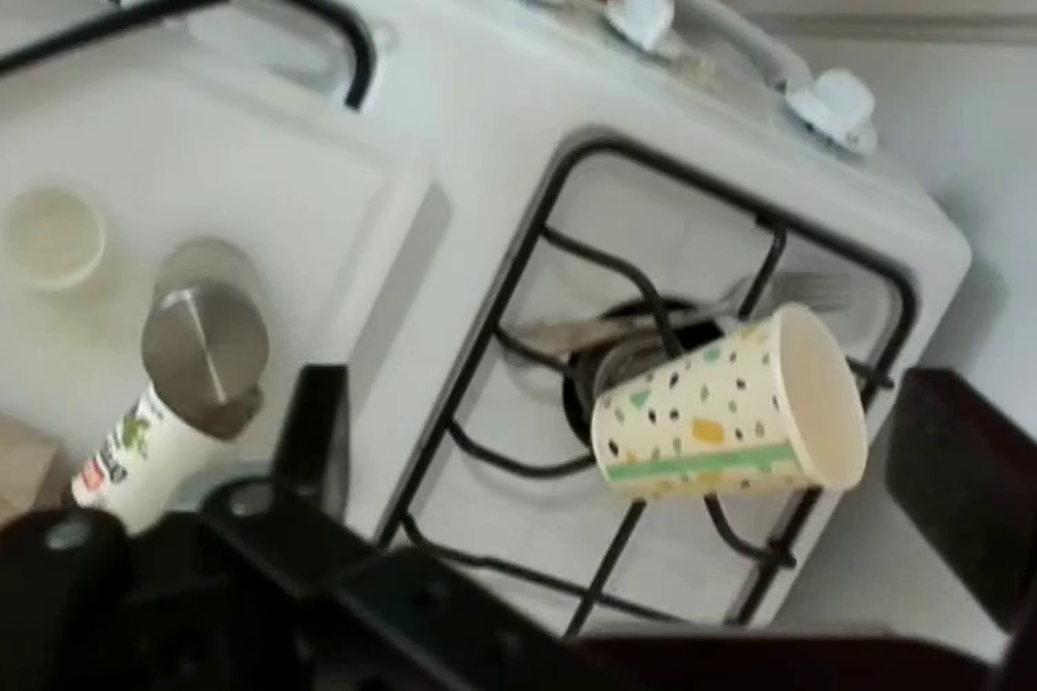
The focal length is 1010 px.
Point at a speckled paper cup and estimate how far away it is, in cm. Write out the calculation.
Location: (709, 411)
Opposite edges: (591, 409), (860, 395)
Size in the image = √((860 − 591)² + (409 − 395)²) = 269 px
True size ≈ 12.8 cm
Distance from the camera = focal length × true size ÷ size in the image = 1010 × 12.8 ÷ 269 = 48.1 cm
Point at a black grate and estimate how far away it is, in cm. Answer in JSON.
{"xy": [488, 341], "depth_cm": 52.6}
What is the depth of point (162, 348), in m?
0.402
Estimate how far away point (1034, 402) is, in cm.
54.2
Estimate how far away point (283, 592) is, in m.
0.098
